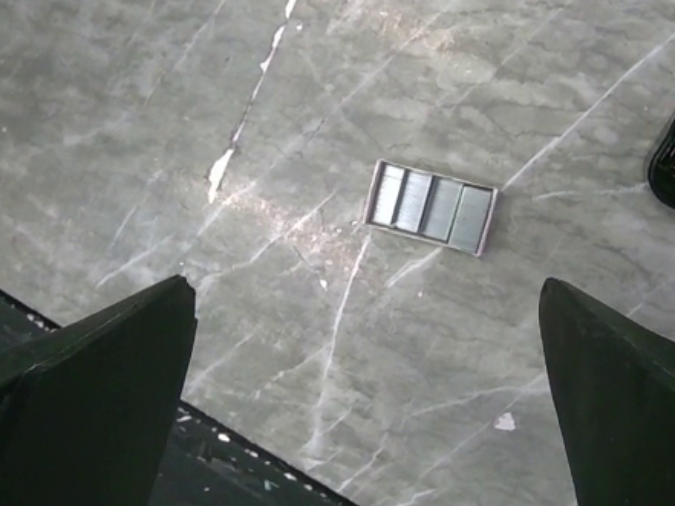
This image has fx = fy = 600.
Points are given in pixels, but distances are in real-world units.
**Question:** Between the spot at (136, 92) and the spot at (342, 334), how far is it?
**Answer:** about 15.7 cm

**Question:** How far does the camera sit from the spot at (244, 312)?
**Answer:** about 30.1 cm

**Question:** More than 60 cm between the camera and the spot at (507, 262)?
**Answer:** no

**Question:** Taking 15 cm as the threshold, is the spot at (199, 176) beyond it from the camera?
**Answer:** yes

**Question:** The spot at (342, 334) is how far from the camera?
**Answer:** about 28.8 cm

